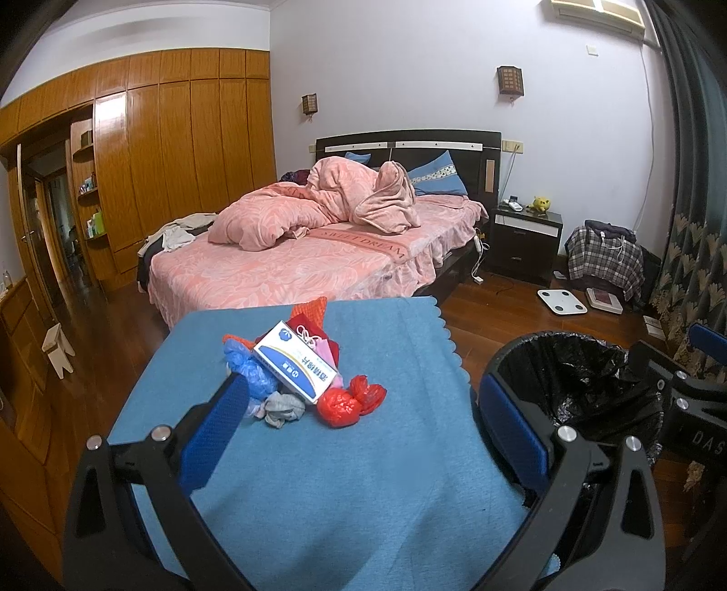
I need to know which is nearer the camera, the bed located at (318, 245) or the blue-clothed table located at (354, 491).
Weighing the bed located at (318, 245) against the blue-clothed table located at (354, 491) for camera distance, the nearer is the blue-clothed table.
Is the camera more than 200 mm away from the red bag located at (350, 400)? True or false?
true
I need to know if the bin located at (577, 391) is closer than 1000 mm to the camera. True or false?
true
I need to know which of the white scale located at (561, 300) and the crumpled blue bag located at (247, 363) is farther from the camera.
Given the white scale located at (561, 300) and the crumpled blue bag located at (247, 363), the farther one from the lens is the white scale.
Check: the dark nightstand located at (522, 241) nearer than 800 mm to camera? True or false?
false
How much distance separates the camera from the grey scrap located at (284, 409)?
In camera coordinates, the grey scrap located at (284, 409) has a depth of 318 mm.
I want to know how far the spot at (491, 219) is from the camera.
The z-distance from the camera to the spot at (491, 219) is 1746 mm.
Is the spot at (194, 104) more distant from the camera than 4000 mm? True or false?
false
